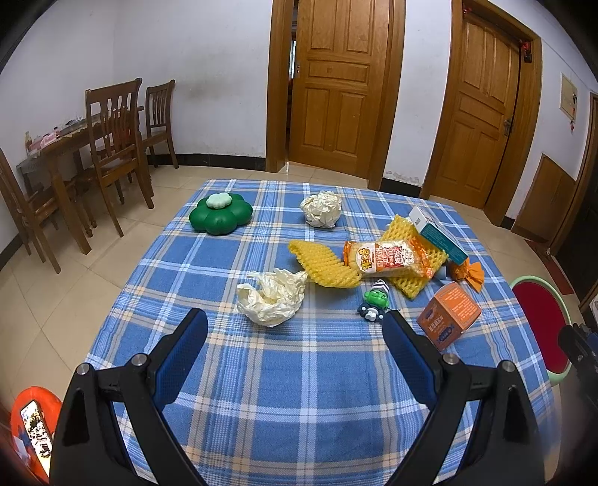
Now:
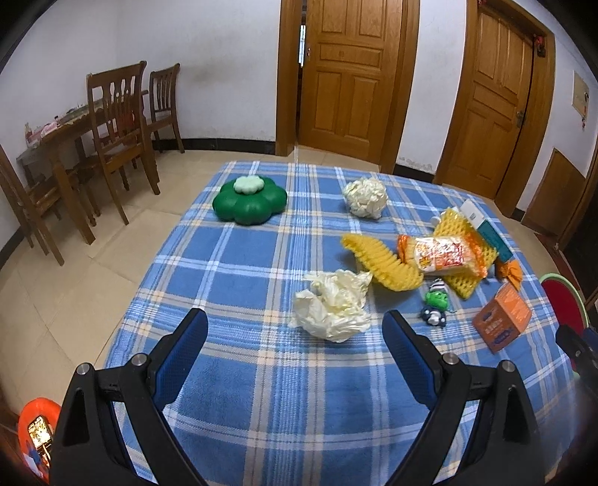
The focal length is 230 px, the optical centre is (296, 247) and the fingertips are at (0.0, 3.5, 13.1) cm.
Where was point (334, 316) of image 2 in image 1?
[265, 304]
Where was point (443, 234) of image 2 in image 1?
[389, 239]
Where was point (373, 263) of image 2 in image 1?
[309, 264]
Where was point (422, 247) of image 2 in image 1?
[364, 251]
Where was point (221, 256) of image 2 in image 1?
[192, 260]
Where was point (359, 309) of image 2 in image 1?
[287, 299]
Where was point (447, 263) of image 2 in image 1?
[388, 265]
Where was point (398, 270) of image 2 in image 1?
[333, 270]
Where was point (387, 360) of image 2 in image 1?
[320, 348]
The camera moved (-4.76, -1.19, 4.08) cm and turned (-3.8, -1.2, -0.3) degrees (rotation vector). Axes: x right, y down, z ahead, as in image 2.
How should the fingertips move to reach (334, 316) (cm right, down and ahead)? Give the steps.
Match in image 1: (265, 304)
Lens distortion: small
With the camera's turn undone = (265, 304) rotated by (3.8, 1.2, 0.3) degrees = (270, 288)
Shift in x = 270 − 334 = -64 px
Pixels from centre = 270 − 296 = -26 px
Depth = (focal length × move right − pixels from centre × move ahead) ÷ shift = (230 × (-4.76) − (-26) × 4.08) ÷ (-64) = (-1094.8 − (-106.08)) ÷ (-64) = -988.72 ÷ (-64) = 15.4 cm
Right of the camera ≈ 2.7 cm
Down from the camera ≈ 4.9 cm
From the fingertips = (right, down, depth) − fingertips = (2.7, 4.9, 15.4) − (0.0, 3.5, 13.1) = (2.7, 1.4, 2.3) cm
Between the fingers? no
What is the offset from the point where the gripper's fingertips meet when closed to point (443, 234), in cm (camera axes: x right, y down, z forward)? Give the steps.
Match in image 1: (389, 239)
Lens distortion: too large to triangulate
Depth ≈ 22.6 cm
Right of the camera ≈ 17.0 cm
Down from the camera ≈ -1.5 cm
From the fingertips = (right, down, depth) − fingertips = (17.0, -1.5, 22.6) − (0.0, 3.5, 13.1) = (17.0, -5.0, 9.5) cm
Between the fingers? no
